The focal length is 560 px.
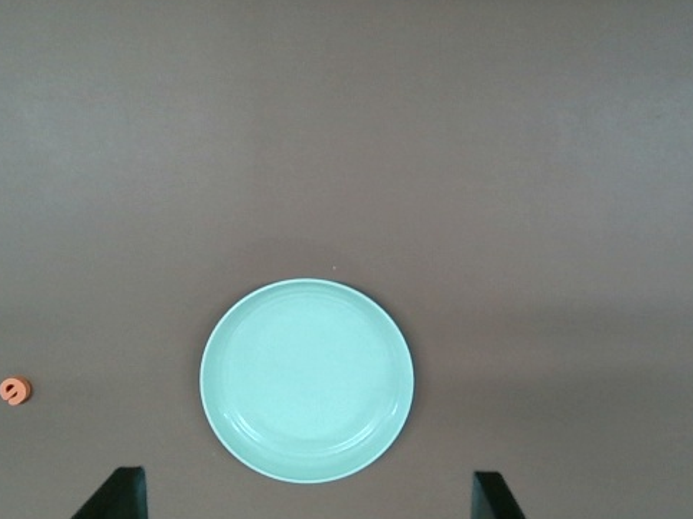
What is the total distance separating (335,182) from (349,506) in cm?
32.4

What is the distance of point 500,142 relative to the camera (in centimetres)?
51.6

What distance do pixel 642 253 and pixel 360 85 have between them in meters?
0.31

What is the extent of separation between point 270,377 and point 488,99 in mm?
331

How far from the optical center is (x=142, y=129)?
1.681ft

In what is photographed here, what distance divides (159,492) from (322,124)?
39.7 cm

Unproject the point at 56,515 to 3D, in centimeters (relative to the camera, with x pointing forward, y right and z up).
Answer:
(55.2, -29.5, -26.1)

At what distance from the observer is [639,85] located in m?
0.51

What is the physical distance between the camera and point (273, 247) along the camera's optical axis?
1.721 feet

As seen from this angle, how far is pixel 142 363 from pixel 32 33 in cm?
31.6

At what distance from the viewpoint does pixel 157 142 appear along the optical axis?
51.4 cm

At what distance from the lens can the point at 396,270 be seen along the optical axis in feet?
1.73

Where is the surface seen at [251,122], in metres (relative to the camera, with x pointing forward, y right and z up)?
(0.512, -0.086, 0.125)

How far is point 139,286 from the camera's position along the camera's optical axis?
52.7 centimetres

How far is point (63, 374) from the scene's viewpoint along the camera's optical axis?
1.759ft

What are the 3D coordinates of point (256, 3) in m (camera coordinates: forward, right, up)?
(0.502, -0.080, 0.228)

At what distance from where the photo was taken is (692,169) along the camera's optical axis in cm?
52.0

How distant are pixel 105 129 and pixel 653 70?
1.657ft
